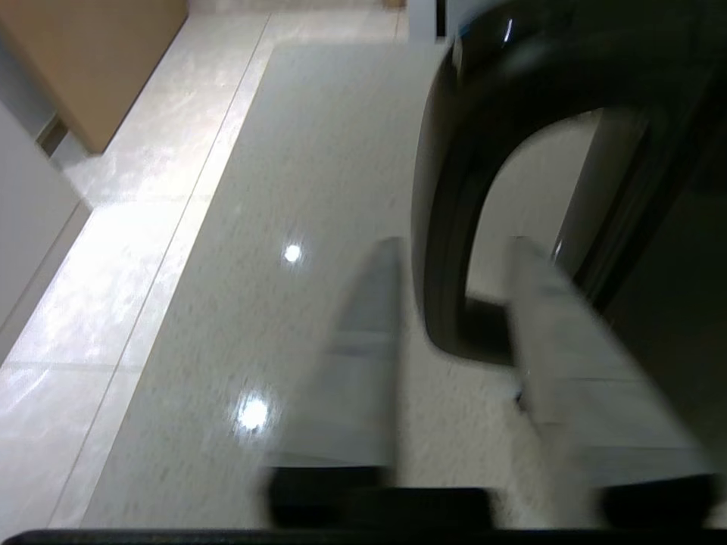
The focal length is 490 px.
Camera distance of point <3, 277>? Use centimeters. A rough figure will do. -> Depth: 145 centimeters.
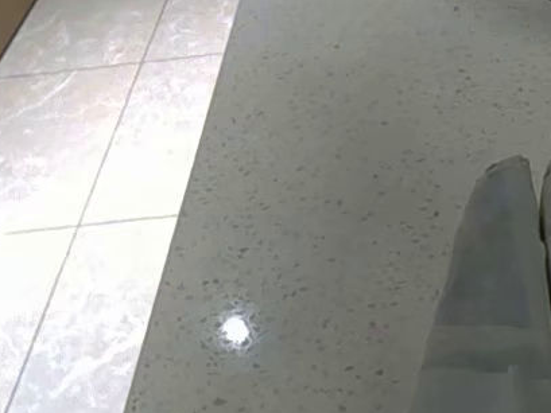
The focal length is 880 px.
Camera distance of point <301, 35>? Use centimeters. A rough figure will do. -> Depth: 58 centimeters.
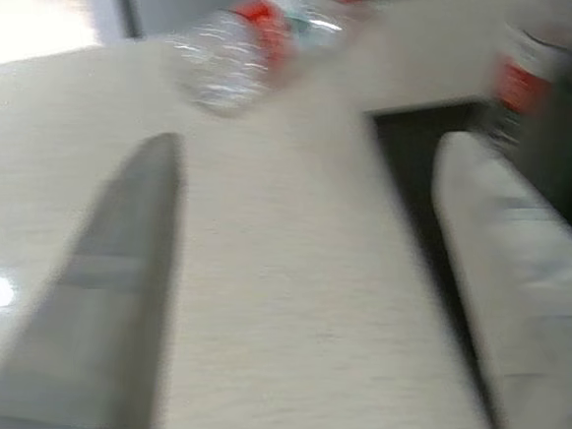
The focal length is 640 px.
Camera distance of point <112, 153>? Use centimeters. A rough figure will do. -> Depth: 55 centimeters.
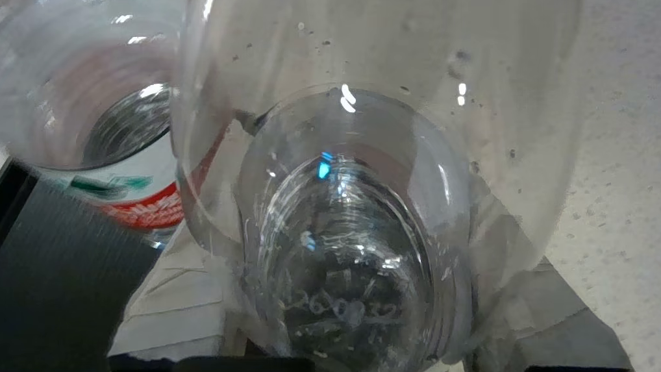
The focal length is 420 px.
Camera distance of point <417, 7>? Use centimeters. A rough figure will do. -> Depth: 28 centimeters.
